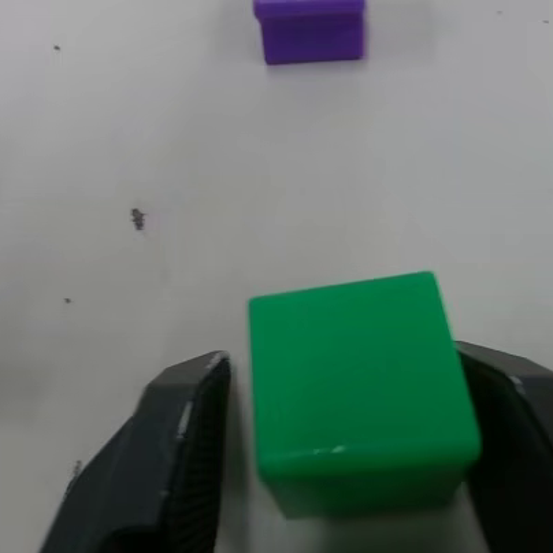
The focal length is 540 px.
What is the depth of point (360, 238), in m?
0.116
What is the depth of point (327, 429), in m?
0.071
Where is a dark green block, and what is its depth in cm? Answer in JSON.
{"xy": [356, 385], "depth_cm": 7.4}
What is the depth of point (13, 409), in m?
0.103
